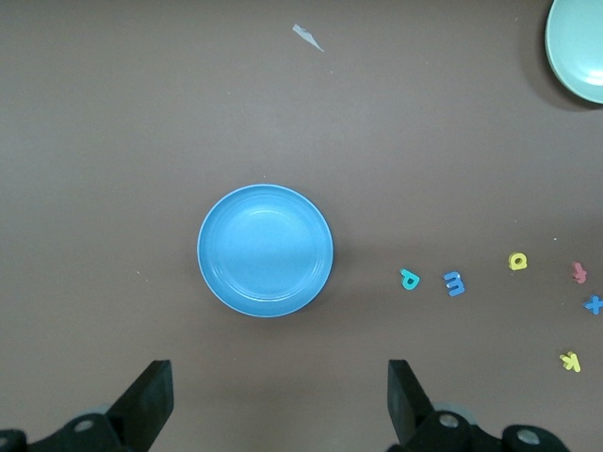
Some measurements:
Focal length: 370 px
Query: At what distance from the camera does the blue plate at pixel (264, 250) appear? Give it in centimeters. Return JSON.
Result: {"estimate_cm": 55.1}
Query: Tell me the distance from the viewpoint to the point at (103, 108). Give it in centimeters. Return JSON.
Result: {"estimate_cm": 52.8}
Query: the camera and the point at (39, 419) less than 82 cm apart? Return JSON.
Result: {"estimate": true}
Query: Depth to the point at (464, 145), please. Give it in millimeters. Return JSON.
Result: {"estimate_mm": 534}
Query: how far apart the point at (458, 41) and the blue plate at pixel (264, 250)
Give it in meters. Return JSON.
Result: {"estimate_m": 0.410}
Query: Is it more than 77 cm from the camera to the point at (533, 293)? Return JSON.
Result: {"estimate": false}
